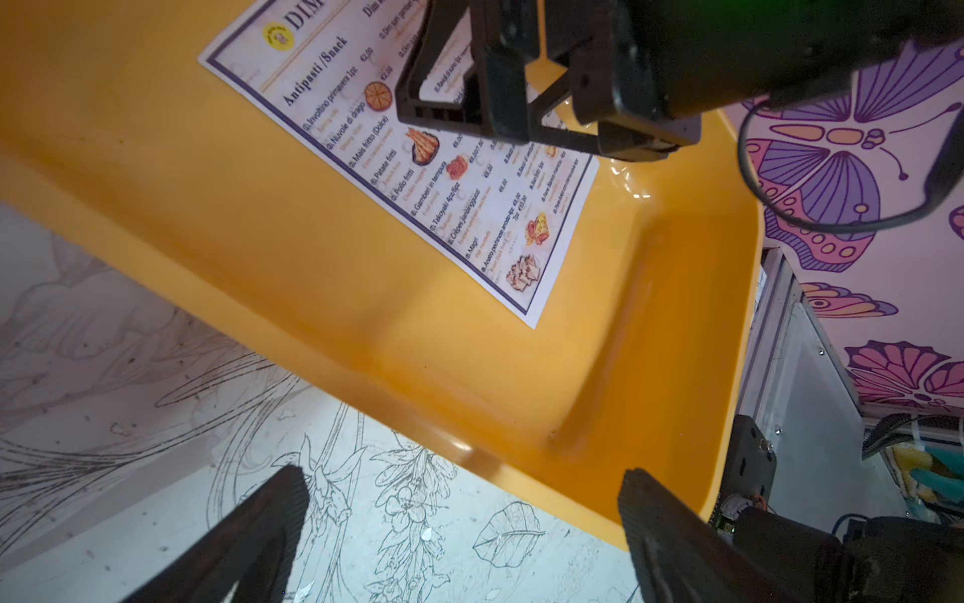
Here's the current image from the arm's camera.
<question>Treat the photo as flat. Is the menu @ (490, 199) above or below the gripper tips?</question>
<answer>above</answer>
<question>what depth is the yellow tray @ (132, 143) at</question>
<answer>12.9 cm</answer>
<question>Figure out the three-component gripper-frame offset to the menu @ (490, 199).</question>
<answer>right by 1.5 cm, up by 4.3 cm and forward by 14.9 cm</answer>
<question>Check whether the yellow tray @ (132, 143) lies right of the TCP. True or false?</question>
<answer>false</answer>
